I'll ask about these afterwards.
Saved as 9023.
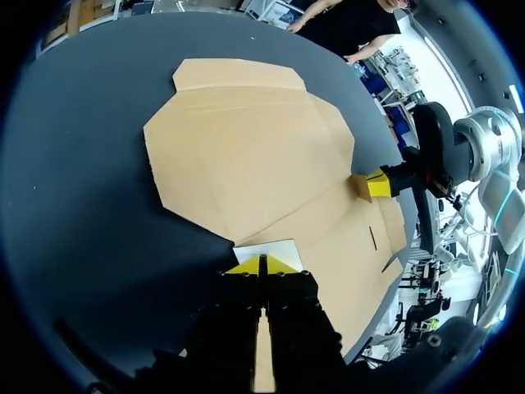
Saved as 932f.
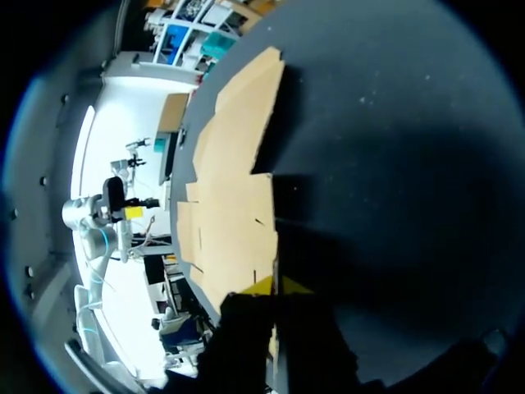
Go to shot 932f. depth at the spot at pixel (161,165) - 1.447 m
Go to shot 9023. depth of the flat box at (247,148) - 0.143 m
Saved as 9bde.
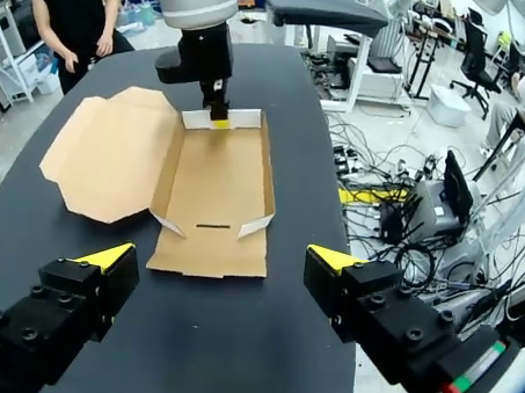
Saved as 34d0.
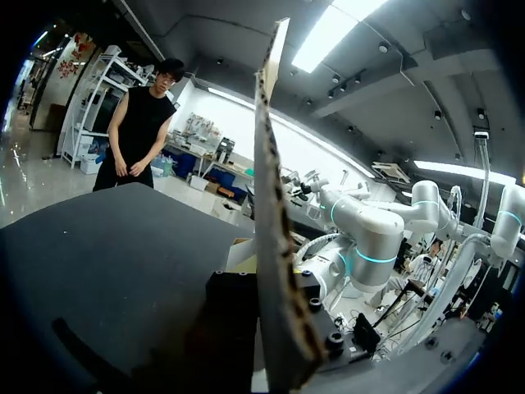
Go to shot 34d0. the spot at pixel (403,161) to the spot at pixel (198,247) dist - 5.503 m
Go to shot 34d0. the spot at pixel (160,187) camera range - 2.812 m
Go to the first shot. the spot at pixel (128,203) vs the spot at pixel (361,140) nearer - the spot at pixel (128,203)
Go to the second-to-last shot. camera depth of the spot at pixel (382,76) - 1.500 m
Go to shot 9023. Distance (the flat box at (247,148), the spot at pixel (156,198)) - 0.084 m
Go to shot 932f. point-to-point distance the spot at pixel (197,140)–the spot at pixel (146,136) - 3.022 m
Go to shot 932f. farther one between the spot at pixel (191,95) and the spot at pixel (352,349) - the spot at pixel (191,95)
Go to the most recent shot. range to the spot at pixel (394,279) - 1.679 m
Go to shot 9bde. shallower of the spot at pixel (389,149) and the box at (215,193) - the box at (215,193)
